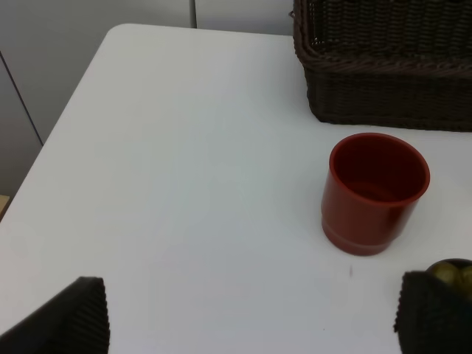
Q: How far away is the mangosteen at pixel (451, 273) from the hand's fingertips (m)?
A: 0.274
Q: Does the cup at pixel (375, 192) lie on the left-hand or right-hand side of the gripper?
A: right
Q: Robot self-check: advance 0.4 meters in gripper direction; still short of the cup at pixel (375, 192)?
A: nope
